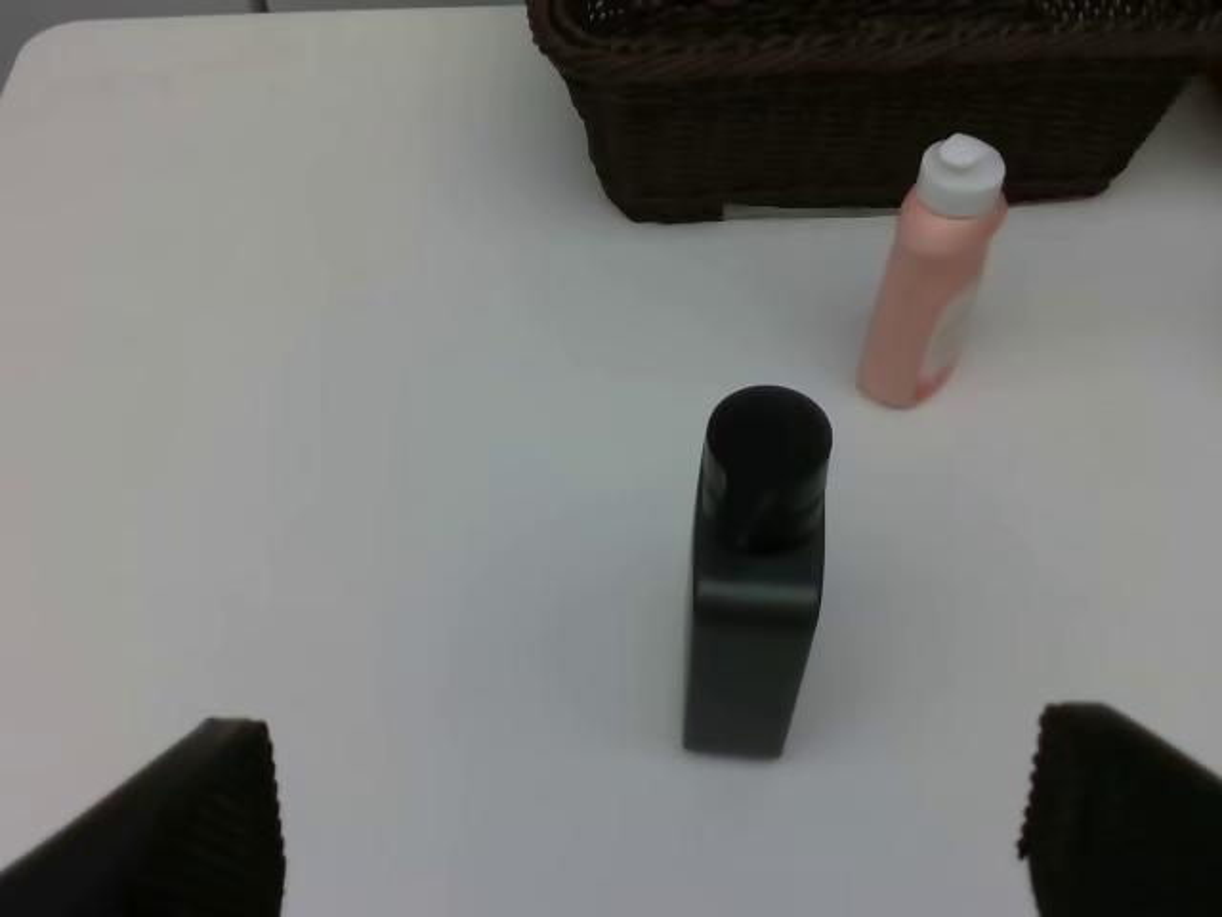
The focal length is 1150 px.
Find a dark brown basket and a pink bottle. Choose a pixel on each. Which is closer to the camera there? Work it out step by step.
Dark brown basket: pixel (860, 134), depth ~ 48.9 cm
Pink bottle: pixel (930, 277), depth ~ 40.3 cm
Comparison: 40.3 < 48.9
Closer to the camera: pink bottle
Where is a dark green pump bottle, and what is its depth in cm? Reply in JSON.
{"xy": [762, 595], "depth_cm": 29.3}
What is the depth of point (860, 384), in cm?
47.8
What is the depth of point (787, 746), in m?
0.38
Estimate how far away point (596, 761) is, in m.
0.38
